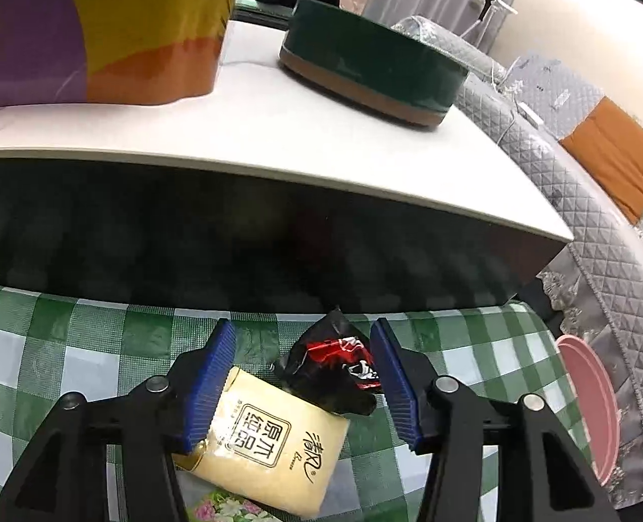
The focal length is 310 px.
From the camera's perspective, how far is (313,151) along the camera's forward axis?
122 mm

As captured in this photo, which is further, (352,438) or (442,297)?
(442,297)

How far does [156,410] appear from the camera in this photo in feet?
0.21

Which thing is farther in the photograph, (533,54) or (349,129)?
(533,54)

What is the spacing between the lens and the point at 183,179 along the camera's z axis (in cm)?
9.9

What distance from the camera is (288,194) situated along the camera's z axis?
11.5 cm

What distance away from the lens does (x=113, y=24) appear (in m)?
0.07

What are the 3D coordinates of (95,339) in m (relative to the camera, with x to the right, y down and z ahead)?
(-0.117, 0.043, 0.127)

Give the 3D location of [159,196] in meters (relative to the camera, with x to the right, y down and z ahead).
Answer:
(-0.060, -0.024, 0.102)

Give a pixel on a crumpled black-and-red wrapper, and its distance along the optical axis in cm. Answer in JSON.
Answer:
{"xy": [334, 369], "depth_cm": 12.4}

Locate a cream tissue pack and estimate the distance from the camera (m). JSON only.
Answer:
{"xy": [272, 445], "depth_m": 0.111}

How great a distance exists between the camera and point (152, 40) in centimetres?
8.5

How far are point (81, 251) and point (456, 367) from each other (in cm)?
24.2

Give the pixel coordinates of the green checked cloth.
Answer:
(2, 372)

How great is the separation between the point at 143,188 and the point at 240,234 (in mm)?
44

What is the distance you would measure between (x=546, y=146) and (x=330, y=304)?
0.88m

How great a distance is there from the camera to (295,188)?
4.46 inches

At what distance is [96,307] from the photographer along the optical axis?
0.14 metres

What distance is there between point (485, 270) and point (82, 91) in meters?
0.26

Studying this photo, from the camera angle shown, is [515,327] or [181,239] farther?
[515,327]
